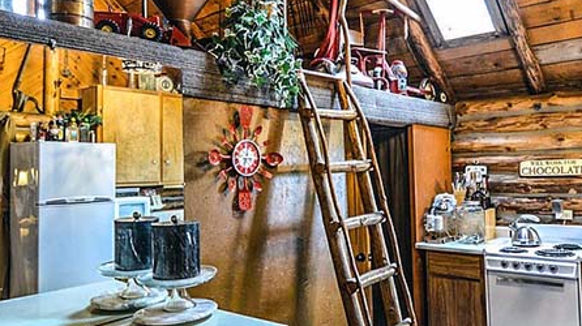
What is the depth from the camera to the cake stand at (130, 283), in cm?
202.1
